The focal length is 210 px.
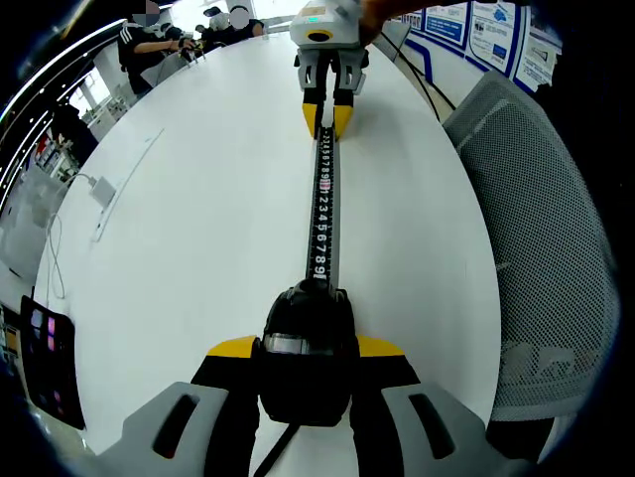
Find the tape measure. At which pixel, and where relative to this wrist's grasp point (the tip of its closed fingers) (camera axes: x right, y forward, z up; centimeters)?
[306,352], offset (-0.6, -3.3, 1.1)

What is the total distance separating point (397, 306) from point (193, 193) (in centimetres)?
27.0

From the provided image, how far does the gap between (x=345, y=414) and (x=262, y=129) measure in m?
0.366

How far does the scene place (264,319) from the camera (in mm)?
171

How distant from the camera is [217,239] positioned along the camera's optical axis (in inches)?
8.10

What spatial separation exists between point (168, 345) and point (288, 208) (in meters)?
0.195

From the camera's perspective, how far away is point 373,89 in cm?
33.8

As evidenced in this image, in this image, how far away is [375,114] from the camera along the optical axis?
289 millimetres

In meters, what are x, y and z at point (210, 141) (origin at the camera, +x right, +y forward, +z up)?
(-0.169, 0.290, 0.167)

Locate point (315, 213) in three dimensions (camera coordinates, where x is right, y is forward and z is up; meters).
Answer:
(0.002, 0.208, 0.029)

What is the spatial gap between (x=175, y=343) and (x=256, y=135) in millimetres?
294

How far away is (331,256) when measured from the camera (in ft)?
0.614

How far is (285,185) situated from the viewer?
0.230m

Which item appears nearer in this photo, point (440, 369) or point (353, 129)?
point (440, 369)

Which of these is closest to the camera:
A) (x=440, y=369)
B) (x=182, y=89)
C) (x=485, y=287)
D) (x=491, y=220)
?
(x=440, y=369)

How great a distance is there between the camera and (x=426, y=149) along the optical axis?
0.816ft

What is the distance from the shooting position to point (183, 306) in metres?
0.176

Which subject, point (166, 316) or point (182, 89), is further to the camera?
point (182, 89)
